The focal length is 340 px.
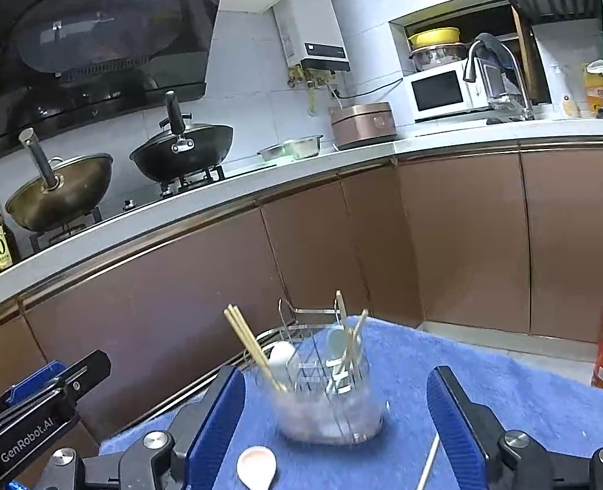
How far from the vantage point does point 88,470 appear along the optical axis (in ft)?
0.202

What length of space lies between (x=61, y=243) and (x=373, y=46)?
1738 millimetres

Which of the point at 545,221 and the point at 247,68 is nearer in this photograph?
the point at 545,221

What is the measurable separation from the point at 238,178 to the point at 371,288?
0.575 metres

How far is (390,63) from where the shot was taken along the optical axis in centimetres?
158.1

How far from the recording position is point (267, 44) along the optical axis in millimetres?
1481

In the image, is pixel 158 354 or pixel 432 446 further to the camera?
pixel 158 354

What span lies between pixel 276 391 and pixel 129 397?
1.301ft

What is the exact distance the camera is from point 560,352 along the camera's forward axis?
881 mm

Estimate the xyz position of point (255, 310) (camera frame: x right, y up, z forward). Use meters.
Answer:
(-0.110, -0.152, 0.787)

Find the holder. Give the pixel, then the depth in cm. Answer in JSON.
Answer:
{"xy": [331, 398], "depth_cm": 34.4}

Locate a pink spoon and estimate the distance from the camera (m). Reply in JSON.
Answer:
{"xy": [258, 481], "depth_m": 0.327}

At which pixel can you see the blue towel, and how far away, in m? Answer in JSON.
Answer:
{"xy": [509, 387], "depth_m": 0.363}

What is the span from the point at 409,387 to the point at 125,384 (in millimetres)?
529

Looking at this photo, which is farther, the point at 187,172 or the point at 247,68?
the point at 247,68

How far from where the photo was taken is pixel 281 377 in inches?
14.30

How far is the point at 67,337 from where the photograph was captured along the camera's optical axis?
504 mm

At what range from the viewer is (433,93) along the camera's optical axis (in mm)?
1465

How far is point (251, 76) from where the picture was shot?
1.434 m

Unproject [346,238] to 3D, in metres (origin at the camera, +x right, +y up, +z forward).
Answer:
(0.131, 0.020, 0.998)
